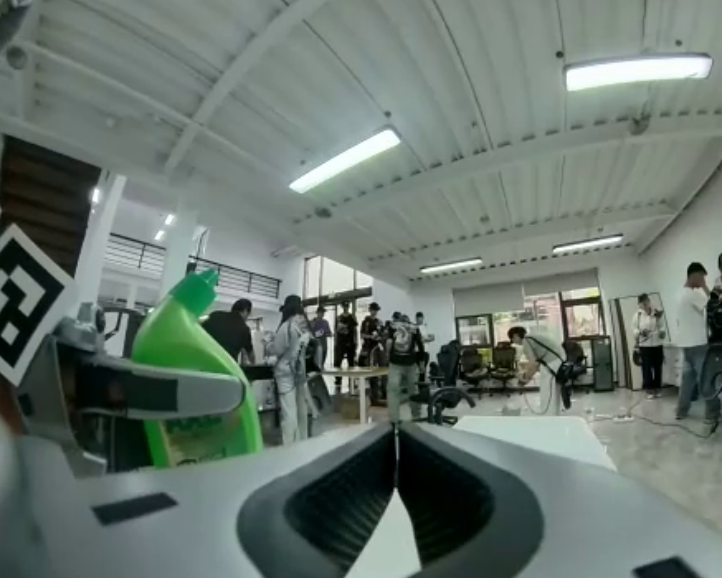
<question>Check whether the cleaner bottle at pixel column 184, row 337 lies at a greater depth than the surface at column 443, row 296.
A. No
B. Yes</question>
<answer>A. No</answer>
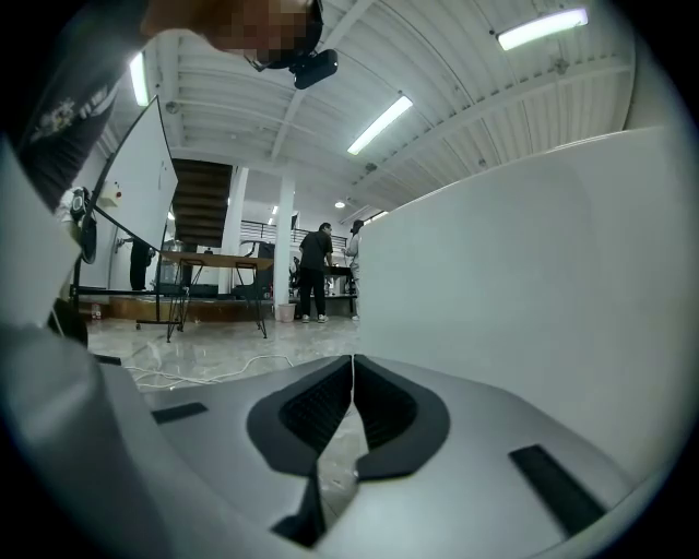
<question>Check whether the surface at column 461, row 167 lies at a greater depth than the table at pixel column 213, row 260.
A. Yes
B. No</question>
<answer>A. Yes</answer>
